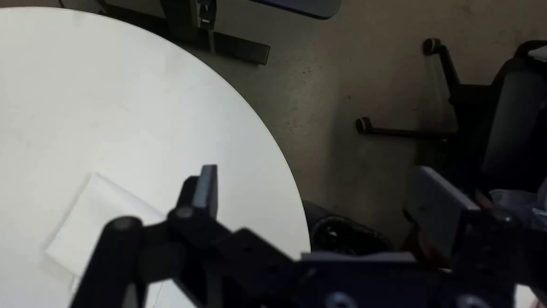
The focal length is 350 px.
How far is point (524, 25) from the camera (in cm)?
138.1
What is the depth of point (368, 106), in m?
1.34
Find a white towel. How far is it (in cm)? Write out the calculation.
Pixel: (106, 202)
Edges: (52, 258), (132, 194)
Apparent size = √((132 - 52)² + (258 - 194)²) = 102 px
True size ≈ 17.1 cm
Distance = focal length · true size / apparent size = 350 · 17.1 / 102 = 58.7 cm
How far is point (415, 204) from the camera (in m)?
0.15
